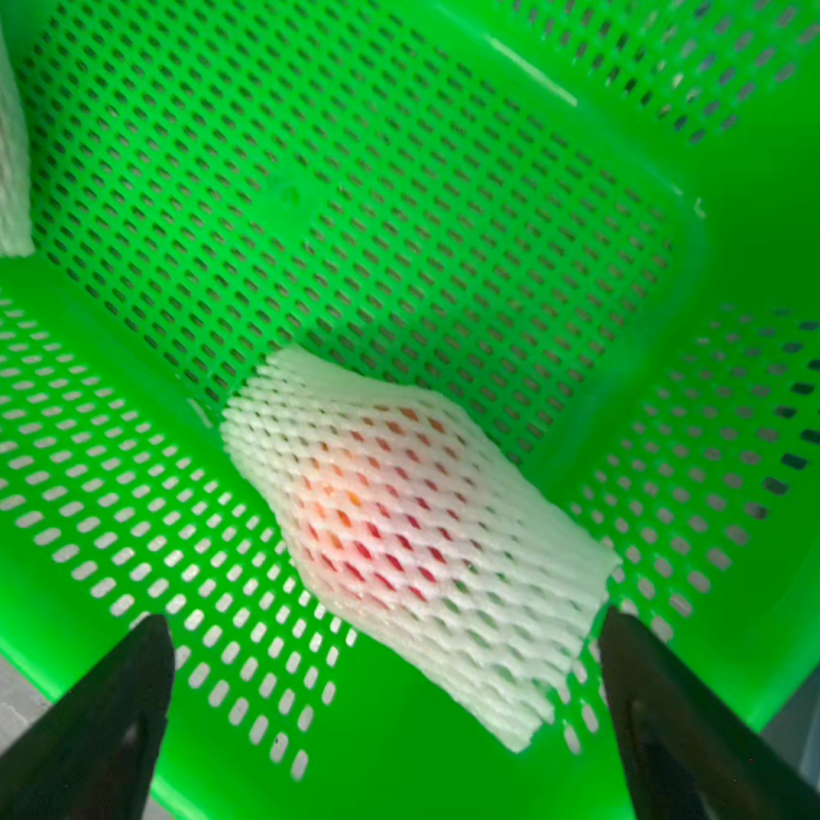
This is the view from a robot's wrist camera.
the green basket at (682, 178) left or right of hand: Right.
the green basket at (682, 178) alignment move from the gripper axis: Right: 0.111 meters; up: 0.055 meters.
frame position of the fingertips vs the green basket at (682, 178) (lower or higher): Lower.
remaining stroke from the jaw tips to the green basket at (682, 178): 0.142 meters.
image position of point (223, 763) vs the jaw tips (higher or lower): Lower.
